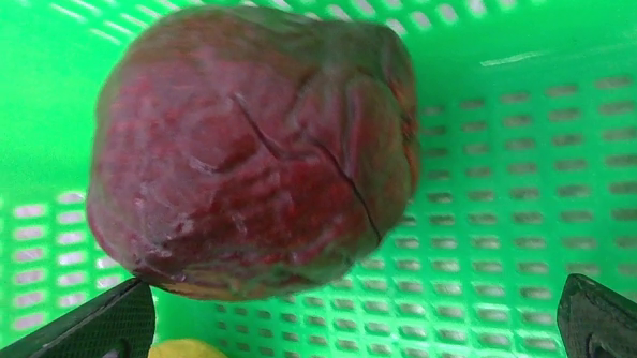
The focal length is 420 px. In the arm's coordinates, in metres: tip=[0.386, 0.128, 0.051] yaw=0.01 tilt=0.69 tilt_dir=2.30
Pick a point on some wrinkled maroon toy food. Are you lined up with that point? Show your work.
Wrinkled maroon toy food: pixel (255, 164)
Spot straight below the gripper: (416, 263)
Offset right in the picture ≈ -0.010 m
Offset up in the picture ≈ 0.030 m
Picture right, in the arm's axes = (cos(yaw), sin(yaw)) = (cos(0.01), sin(0.01)) = (1.000, 0.010)
Picture up, in the arm's axes = (-sin(yaw), cos(yaw)) = (-0.010, 1.000)
Move = offset right × picture right + offset up × picture up = -0.010 × (1.000, 0.010) + 0.030 × (-0.010, 1.000) = (-0.010, 0.030) m
Goal = tip + move = (0.386, 0.128) + (-0.010, 0.030) = (0.376, 0.158) m
Length of the move = √((-0.010)² + 0.030²) = 0.032 m
Lined up (within 0.02 m)? 0.032 ≥ 0.02, so no
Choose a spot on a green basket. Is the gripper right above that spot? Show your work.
Green basket: pixel (534, 5)
Spot straight below the gripper: (416, 263)
Offset right in the picture ≈ 0.036 m
Offset up in the picture ≈ 0.071 m
Picture right, in the arm's axes = (cos(yaw), sin(yaw)) = (cos(0.01), sin(0.01)) = (1.000, 0.010)
Picture up, in the arm's axes = (-sin(yaw), cos(yaw)) = (-0.010, 1.000)
Move = offset right × picture right + offset up × picture up = 0.036 × (1.000, 0.010) + 0.071 × (-0.010, 1.000) = (0.035, 0.071) m
Goal = tip + move = (0.386, 0.128) + (0.035, 0.071) = (0.421, 0.199) m
Length of the move = √(0.035² + 0.071²) = 0.079 m
Lined up (within 0.02 m)? 0.079 ≥ 0.02, so no
